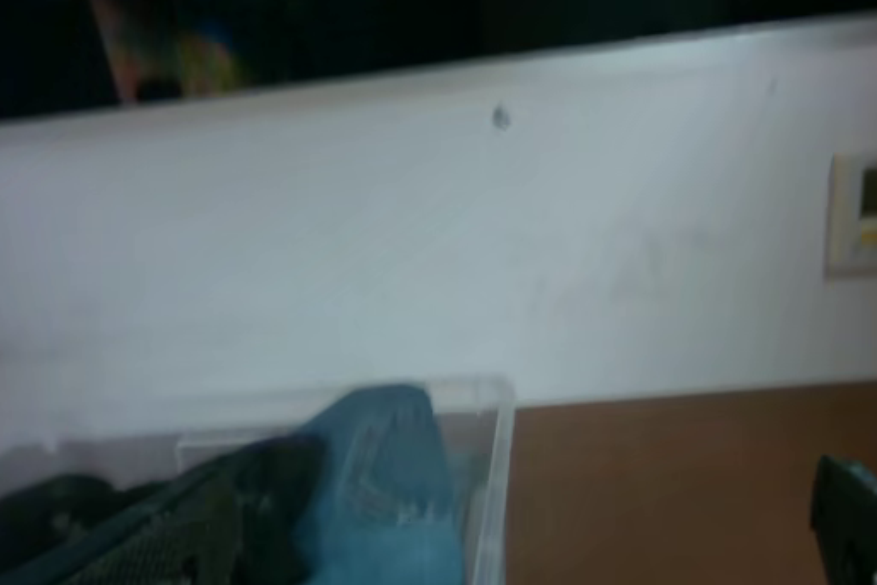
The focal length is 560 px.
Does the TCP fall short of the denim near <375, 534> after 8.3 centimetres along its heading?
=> yep
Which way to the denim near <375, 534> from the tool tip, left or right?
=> left
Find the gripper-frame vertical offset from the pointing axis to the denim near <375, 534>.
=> 15.4 centimetres down
